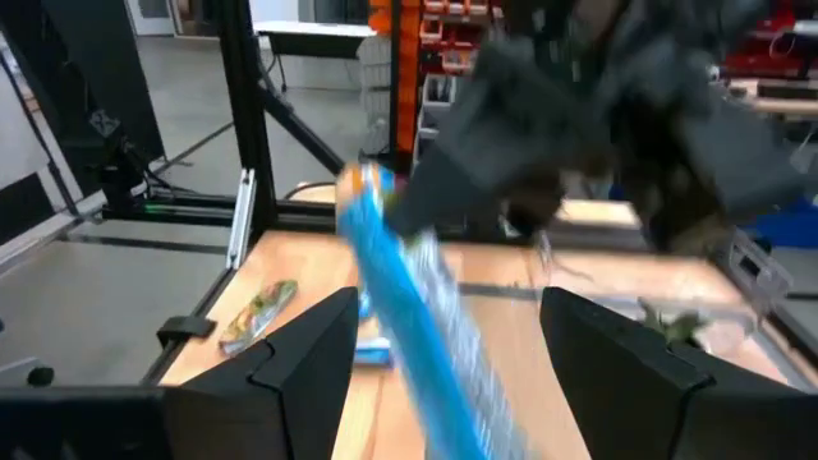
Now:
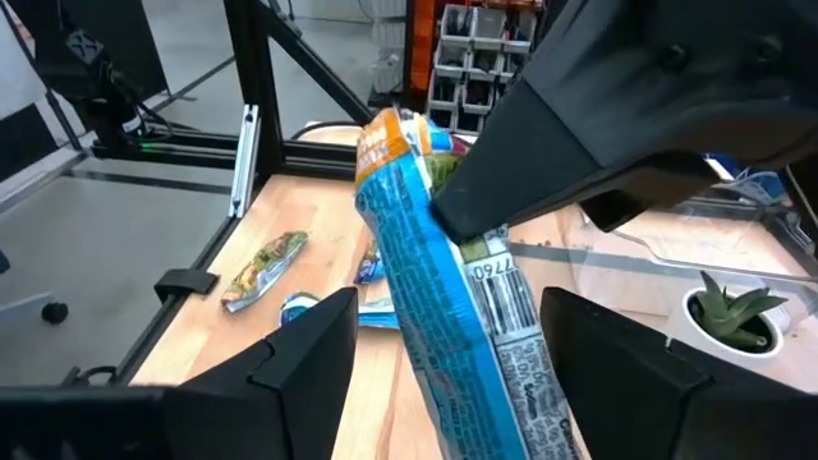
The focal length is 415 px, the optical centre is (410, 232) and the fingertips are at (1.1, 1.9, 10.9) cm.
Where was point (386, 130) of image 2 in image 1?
[351, 177]
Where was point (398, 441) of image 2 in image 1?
[379, 458]
